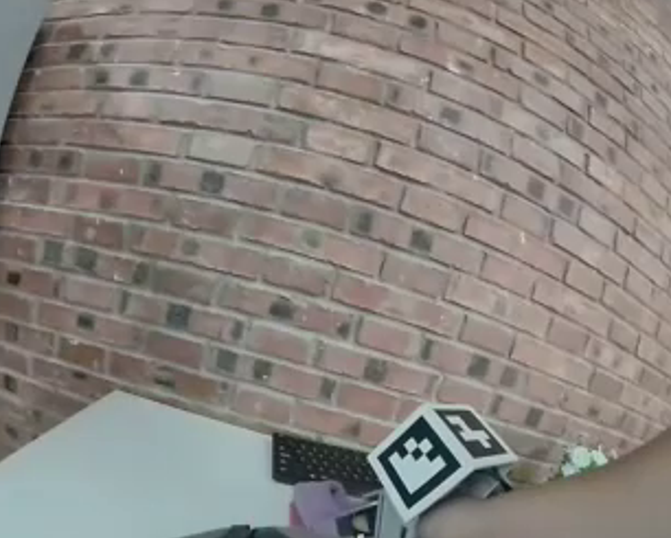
**Question:** I want to know how far the point at [257, 394] is from the camera.
**Answer:** 534 millimetres

**Question:** Find the distance between the point at [77, 189] and the camera.
**Answer:** 499 millimetres

**Question:** Which of the point at [112, 220] and the point at [533, 462] is the camera farther from?
**Answer:** The point at [533, 462]

**Question:** Tell me how far into the scene the point at [553, 288] sits, measured from the camera.
**Answer:** 637 millimetres

**Question:** Could you tell me how far apart the point at [112, 220] and the point at [69, 113] really are?
**Answer:** 243 millimetres

**Question:** Give me the range from the camera to the point at [231, 148].
**Answer:** 547 millimetres

